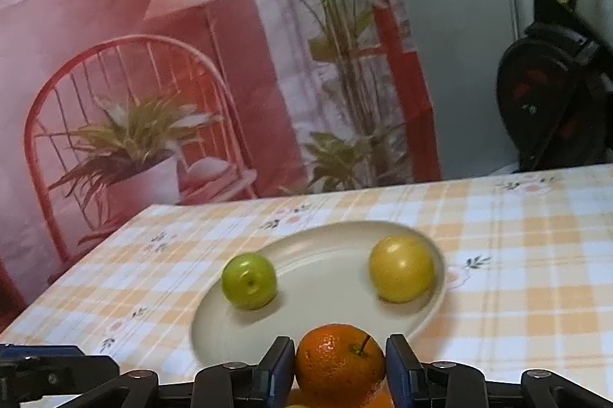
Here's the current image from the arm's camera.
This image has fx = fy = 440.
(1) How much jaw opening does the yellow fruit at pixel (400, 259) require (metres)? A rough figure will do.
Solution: Best guess: 0.04 m.
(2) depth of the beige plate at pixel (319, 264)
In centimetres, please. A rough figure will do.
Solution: The beige plate at pixel (319, 264) sits about 38 cm away.
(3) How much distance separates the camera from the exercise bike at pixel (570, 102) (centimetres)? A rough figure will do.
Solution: Roughly 110 cm.
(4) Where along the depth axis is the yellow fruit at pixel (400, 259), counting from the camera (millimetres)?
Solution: That's 292 mm.
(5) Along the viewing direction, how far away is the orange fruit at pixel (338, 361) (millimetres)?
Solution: Its depth is about 134 mm.
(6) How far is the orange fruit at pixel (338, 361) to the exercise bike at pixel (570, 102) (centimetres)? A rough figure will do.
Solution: I'd say 127 cm.
